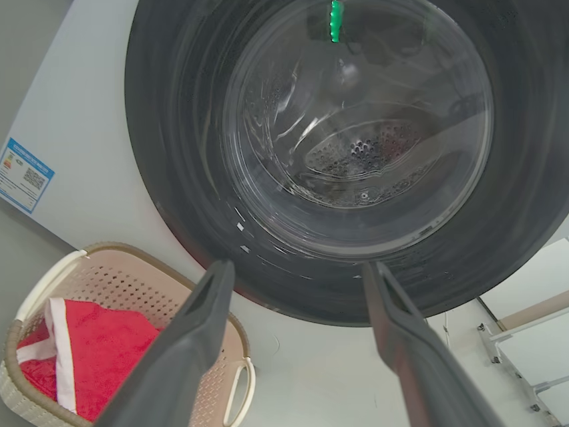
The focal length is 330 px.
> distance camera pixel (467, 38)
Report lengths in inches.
approx. 12.0 in
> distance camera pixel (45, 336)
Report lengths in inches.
approx. 14.9 in
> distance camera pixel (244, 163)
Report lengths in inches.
approx. 16.6 in
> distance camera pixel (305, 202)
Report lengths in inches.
approx. 17.7 in
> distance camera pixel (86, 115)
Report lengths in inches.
approx. 15.7 in
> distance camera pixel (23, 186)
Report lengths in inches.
approx. 18.1 in
